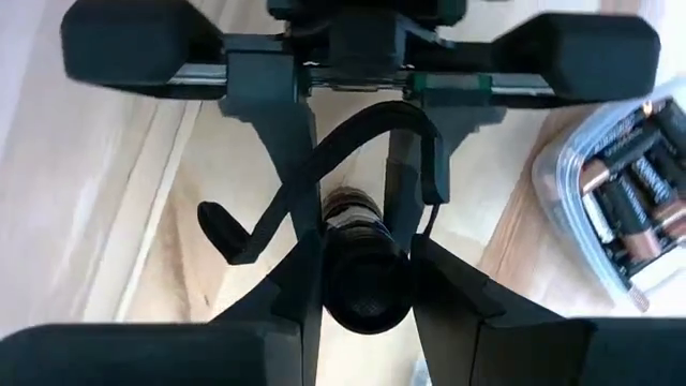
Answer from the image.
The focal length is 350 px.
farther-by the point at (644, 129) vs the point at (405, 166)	5.3 cm
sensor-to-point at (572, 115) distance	19.2 cm
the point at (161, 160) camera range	18.0 cm
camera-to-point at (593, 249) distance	17.3 cm
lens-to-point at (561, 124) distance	19.2 cm
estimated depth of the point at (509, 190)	19.4 cm
